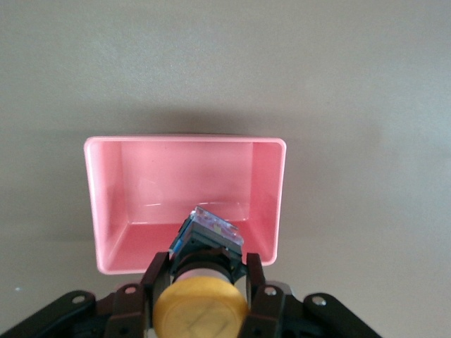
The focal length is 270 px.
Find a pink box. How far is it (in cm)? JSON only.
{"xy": [185, 196], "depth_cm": 28.0}
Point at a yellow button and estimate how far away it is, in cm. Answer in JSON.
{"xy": [201, 304], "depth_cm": 10.4}
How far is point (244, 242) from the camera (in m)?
0.269
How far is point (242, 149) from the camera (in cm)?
27.5
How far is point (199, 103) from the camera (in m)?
0.260
